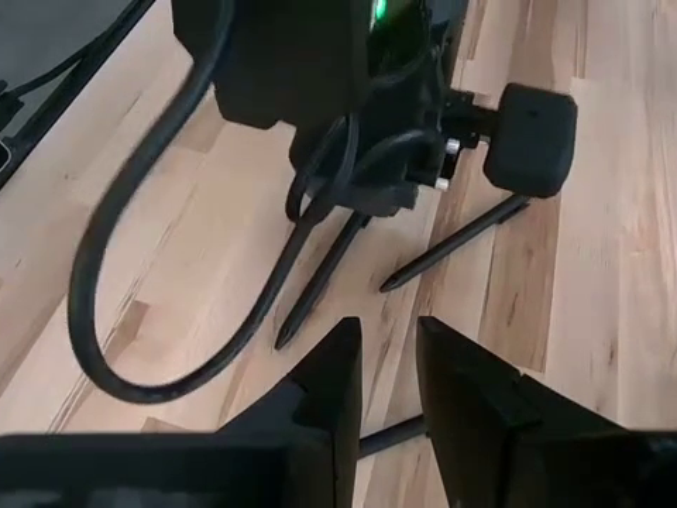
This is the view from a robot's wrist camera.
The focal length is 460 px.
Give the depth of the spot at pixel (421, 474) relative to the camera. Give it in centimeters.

Estimated at 24.7 centimeters.

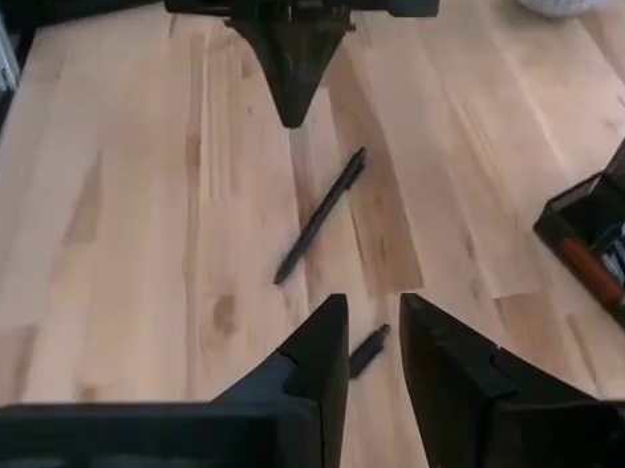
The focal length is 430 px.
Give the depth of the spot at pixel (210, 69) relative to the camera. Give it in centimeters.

Estimated at 47.5 centimeters.

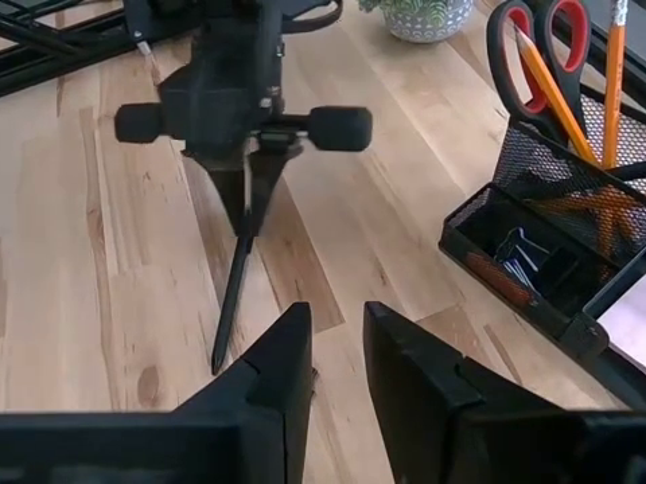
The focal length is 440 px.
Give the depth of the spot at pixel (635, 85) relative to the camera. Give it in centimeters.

Estimated at 39.7 centimeters.

